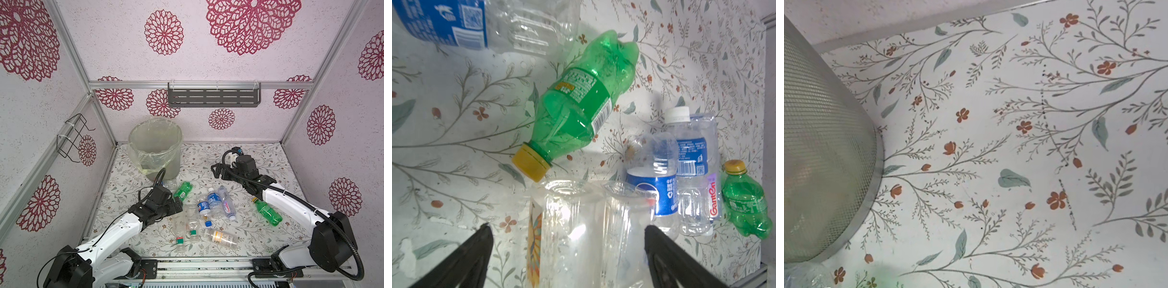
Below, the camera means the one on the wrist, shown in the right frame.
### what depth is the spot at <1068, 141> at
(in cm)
around 34.1 cm

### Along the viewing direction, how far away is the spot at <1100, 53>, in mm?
around 378 mm

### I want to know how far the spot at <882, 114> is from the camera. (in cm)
around 45.1 cm

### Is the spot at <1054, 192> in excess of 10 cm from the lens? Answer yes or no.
yes

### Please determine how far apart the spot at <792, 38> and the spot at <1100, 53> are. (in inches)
around 11.5 in

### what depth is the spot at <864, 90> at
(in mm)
around 488 mm

